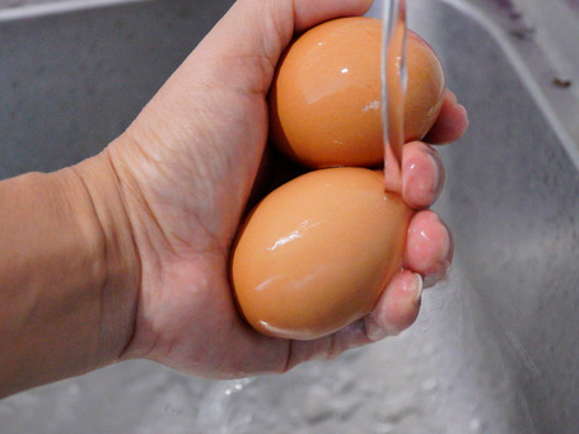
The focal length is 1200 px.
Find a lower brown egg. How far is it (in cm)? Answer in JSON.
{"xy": [318, 252], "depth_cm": 32.7}
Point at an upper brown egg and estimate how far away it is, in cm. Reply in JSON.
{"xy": [346, 94], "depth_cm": 34.1}
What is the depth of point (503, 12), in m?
0.436
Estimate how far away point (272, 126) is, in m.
0.368
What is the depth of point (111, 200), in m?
0.362
